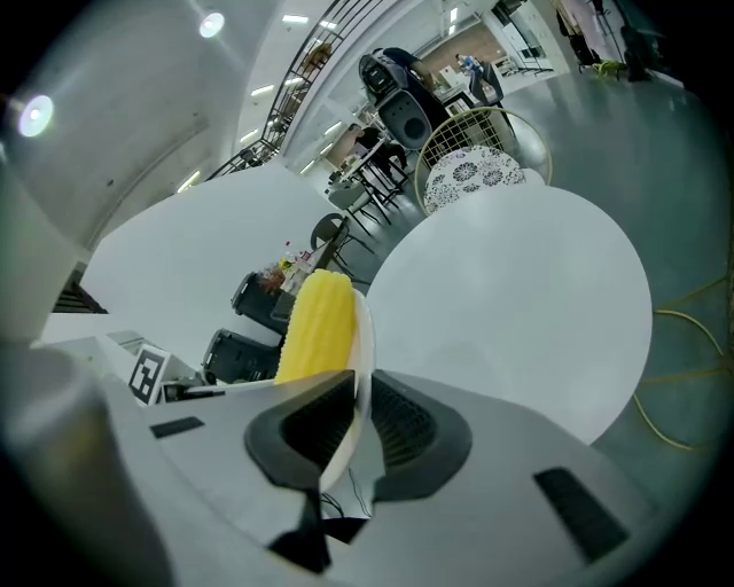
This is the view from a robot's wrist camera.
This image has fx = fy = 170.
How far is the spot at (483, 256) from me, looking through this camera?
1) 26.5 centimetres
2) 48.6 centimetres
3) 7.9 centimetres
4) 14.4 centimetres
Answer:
1)
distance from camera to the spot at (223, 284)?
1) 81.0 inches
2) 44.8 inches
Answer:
1)
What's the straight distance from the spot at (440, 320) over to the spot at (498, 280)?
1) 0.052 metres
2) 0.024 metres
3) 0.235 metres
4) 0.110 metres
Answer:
4)
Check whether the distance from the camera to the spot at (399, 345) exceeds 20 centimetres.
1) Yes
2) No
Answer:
1)
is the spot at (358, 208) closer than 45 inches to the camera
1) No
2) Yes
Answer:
1)
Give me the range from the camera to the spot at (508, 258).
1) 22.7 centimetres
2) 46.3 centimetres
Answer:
1)
